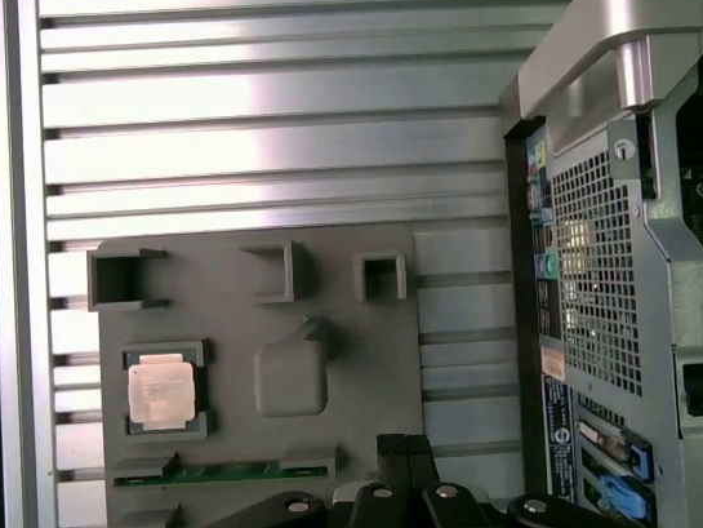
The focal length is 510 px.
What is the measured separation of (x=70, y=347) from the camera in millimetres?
366

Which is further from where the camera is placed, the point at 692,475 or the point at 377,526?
the point at 692,475

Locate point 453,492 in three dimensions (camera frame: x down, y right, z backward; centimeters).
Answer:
(5.1, 2.3, -11.3)

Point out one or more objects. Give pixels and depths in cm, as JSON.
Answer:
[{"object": "green memory strip", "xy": [221, 471], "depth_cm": 34.2}]

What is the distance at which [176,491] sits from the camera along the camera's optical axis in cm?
35.5

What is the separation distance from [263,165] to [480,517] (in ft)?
0.988

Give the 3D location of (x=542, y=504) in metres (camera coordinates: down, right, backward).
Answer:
(0.051, 0.041, -0.107)

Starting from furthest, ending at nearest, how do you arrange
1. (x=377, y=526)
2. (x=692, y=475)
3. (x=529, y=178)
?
(x=529, y=178) > (x=692, y=475) > (x=377, y=526)

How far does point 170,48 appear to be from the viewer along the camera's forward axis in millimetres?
366

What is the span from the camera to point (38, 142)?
14.47 inches

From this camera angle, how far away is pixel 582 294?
10.64 inches

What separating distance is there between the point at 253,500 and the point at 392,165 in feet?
0.815

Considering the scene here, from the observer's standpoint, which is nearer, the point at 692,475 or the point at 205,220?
the point at 692,475

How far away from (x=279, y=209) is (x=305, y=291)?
0.060 m

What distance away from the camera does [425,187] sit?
0.361 metres

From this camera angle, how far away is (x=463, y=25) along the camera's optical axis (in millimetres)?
361

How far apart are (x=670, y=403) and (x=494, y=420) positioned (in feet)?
0.572

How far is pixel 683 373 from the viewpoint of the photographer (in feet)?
0.616
